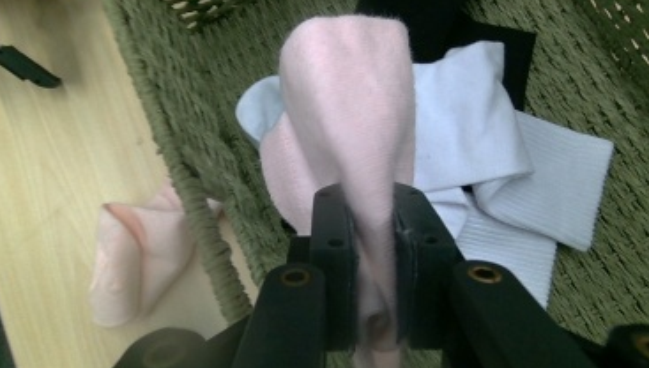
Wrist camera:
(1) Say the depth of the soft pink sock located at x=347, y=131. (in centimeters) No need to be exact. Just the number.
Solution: 11
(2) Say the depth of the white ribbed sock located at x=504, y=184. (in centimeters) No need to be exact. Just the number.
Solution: 22
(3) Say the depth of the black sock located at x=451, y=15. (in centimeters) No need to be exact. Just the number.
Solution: 23
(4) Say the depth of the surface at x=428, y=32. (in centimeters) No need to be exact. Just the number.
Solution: 23
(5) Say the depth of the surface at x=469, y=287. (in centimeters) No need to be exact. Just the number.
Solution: 7
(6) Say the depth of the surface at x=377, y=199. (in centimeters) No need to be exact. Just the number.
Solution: 10
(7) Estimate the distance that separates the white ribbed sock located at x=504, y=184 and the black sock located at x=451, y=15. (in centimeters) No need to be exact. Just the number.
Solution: 11
